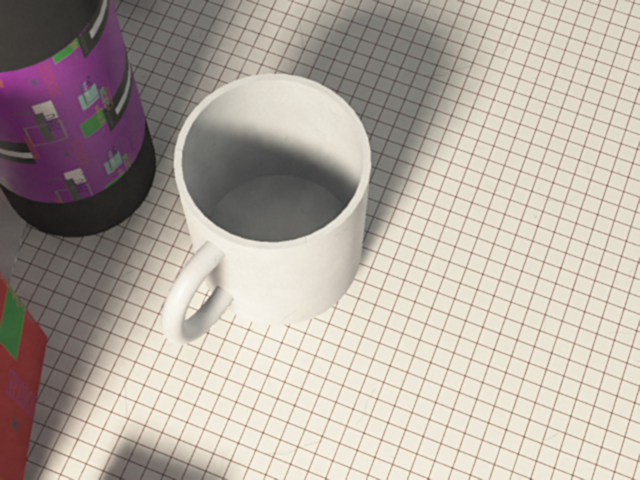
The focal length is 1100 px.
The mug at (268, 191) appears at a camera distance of fifty-four centimetres.
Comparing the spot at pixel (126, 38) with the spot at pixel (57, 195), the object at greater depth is the spot at pixel (126, 38).
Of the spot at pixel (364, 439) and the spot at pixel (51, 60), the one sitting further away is the spot at pixel (364, 439).
